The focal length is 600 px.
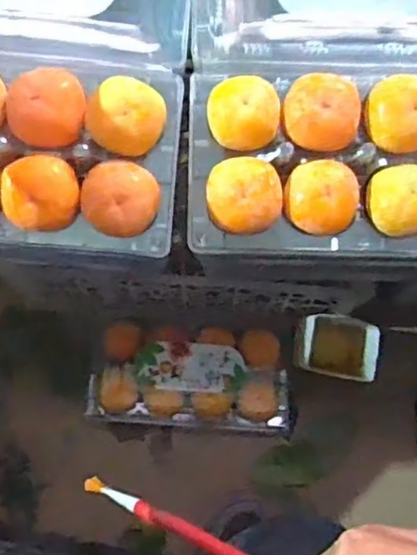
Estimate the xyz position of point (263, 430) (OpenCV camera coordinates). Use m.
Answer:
(0.070, 0.193, 0.791)

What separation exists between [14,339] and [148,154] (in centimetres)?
43.9

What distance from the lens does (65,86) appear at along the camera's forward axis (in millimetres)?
439

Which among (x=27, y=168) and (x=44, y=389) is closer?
(x=27, y=168)

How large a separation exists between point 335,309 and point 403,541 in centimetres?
47.7

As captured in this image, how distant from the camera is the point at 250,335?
2.608 ft

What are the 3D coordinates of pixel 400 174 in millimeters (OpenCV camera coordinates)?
(138, -75, 433)

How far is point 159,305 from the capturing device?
31.38 inches

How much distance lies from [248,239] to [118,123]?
0.132 meters

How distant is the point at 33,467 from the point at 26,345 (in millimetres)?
154

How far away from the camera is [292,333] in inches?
32.41

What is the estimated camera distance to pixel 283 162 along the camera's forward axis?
0.446 meters

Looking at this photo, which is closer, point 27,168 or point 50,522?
point 27,168

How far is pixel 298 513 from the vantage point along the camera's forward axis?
78.3 centimetres

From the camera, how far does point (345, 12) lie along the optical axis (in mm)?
489

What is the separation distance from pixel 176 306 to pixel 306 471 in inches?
10.60

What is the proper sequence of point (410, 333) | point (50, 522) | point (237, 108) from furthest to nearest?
point (410, 333), point (50, 522), point (237, 108)

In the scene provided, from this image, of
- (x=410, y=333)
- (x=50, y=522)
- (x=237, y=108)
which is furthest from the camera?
(x=410, y=333)

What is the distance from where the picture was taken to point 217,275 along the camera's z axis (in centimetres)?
70.5

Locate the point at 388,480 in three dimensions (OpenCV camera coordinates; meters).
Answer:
(0.231, 0.258, 0.804)

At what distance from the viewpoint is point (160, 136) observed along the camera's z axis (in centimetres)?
45.5

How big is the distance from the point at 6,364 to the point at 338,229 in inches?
20.82

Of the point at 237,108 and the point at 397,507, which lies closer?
the point at 237,108
